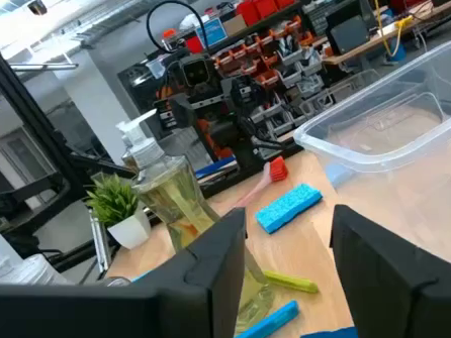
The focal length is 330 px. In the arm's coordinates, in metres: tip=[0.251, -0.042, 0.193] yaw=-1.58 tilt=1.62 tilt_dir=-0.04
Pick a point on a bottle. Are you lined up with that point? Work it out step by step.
Bottle: at (166, 187)
Where the gripper would land if lowered vertically: below the picture
Gap right in the picture ~ -0.113 m
Gap up in the picture ~ 0.191 m
Picture right, in the arm's axes = (cos(yaw), sin(yaw)) = (cos(-1.58), sin(-1.58)) = (-0.009, -1.000)
Picture up, in the arm's axes = (-sin(yaw), cos(yaw)) = (1.000, -0.009)
Move = gap right * picture right + gap up * picture up = -0.113 * (-0.009, -1.000) + 0.191 * (1.000, -0.009) = (0.192, 0.111) m
New position = tip + move = (0.251, -0.042) + (0.192, 0.111) = (0.443, 0.069) m
Distance to move = sqrt(0.192**2 + 0.111**2) = 0.222 m
Lined up (within 0.02 m)? 0.222 >= 0.02, so no
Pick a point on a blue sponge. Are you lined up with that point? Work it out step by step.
Blue sponge: at (276, 215)
Where the gripper would land if lowered vertically: below the picture
Gap right in the picture ~ -0.059 m
Gap up in the picture ~ 0.368 m
Picture right, in the arm's axes = (cos(yaw), sin(yaw)) = (cos(-1.58), sin(-1.58)) = (-0.009, -1.000)
Picture up, in the arm's axes = (-sin(yaw), cos(yaw)) = (1.000, -0.009)
Move = gap right * picture right + gap up * picture up = -0.059 * (-0.009, -1.000) + 0.368 * (1.000, -0.009) = (0.369, 0.056) m
New position = tip + move = (0.251, -0.042) + (0.369, 0.056) = (0.620, 0.014) m
Distance to move = sqrt(0.369**2 + 0.056**2) = 0.373 m
Lined up (within 0.02 m)? 0.373 >= 0.02, so no
